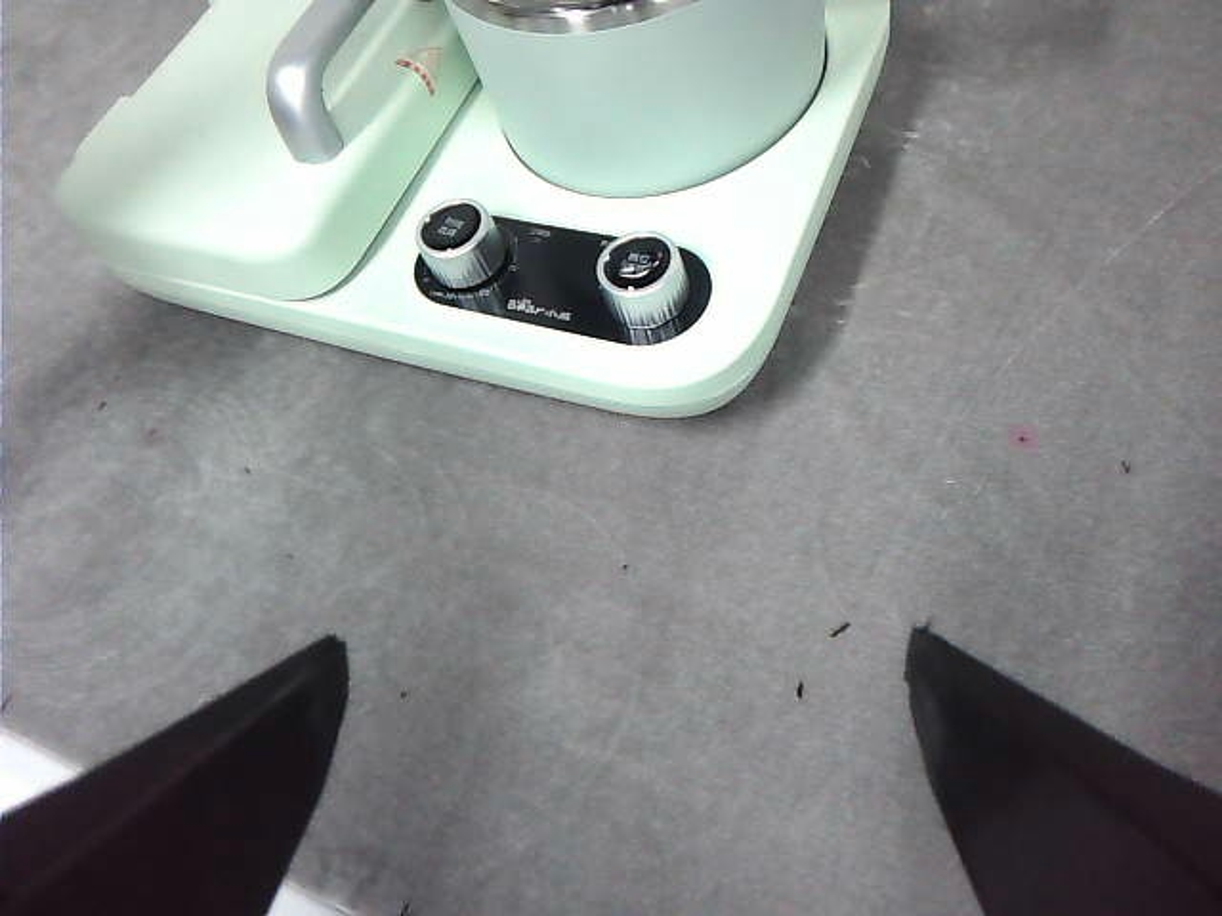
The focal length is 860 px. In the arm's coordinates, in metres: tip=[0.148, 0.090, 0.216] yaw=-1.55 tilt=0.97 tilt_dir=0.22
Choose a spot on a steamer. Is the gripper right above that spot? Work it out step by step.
Steamer: at (640, 96)
Going straight down, the gripper lands at: (793, 864)
Gap right in the picture: about -0.019 m
Gap up in the picture: about 0.250 m
Picture right, in the arm's axes = (cos(yaw), sin(yaw)) = (cos(-1.55), sin(-1.55)) = (0.021, -1.000)
Picture up, in the arm's axes = (-sin(yaw), cos(yaw)) = (1.000, 0.021)
Move = gap right * picture right + gap up * picture up = -0.019 * (0.021, -1.000) + 0.250 * (1.000, 0.021) = (0.250, 0.024) m
New position = tip + move = (0.148, 0.090) + (0.250, 0.024) = (0.398, 0.114) m
Distance to move = sqrt(0.250^2 + 0.024^2) = 0.251 m
Lined up (within 0.02 m)? 0.251 >= 0.02, so no
